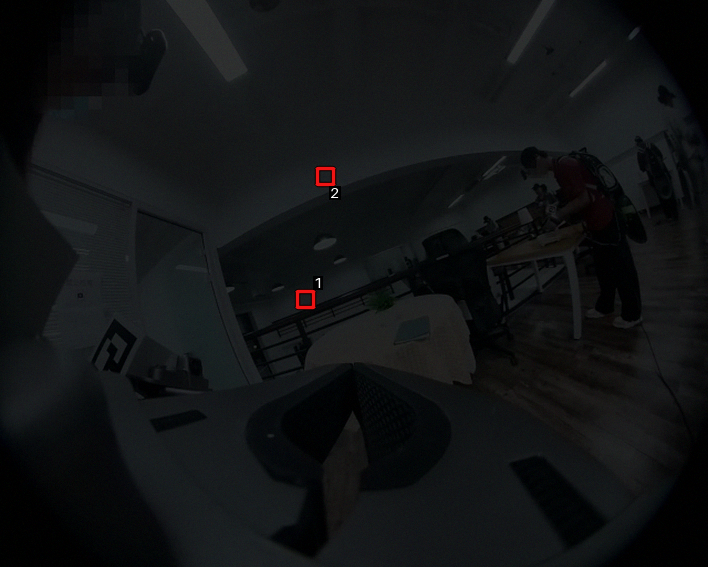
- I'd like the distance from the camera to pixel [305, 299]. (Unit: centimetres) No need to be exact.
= 583
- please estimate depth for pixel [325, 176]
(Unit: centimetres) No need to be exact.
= 175
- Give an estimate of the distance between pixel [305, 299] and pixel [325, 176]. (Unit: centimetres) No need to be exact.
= 470
